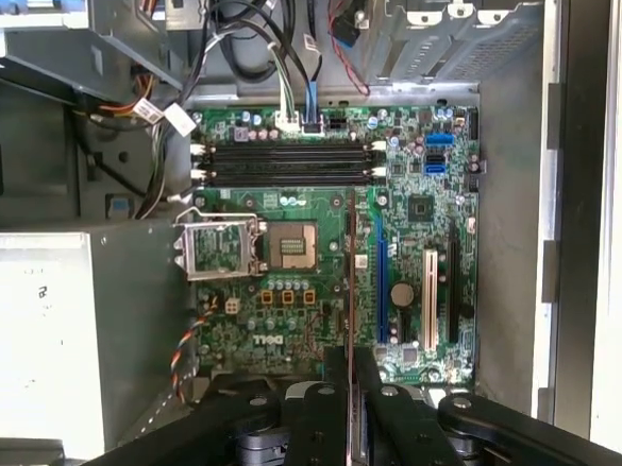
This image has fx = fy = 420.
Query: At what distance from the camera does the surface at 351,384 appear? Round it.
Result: 14 centimetres.
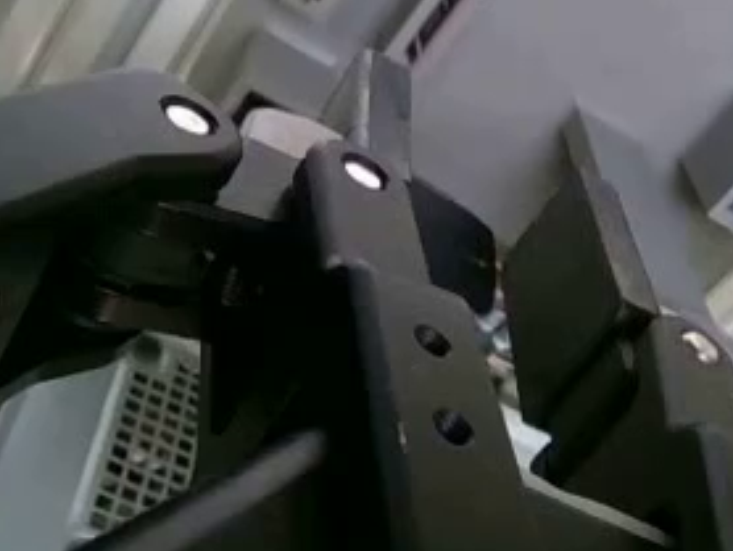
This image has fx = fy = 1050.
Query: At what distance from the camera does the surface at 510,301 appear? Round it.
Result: 15 centimetres.
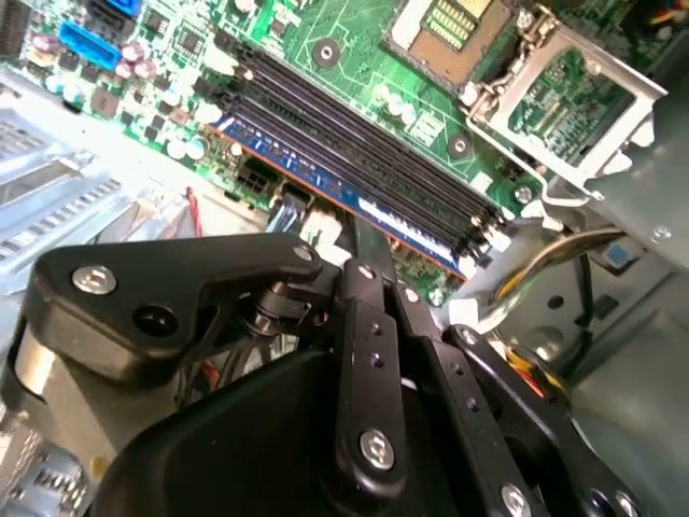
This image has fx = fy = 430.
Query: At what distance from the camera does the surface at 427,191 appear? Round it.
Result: 21 centimetres.
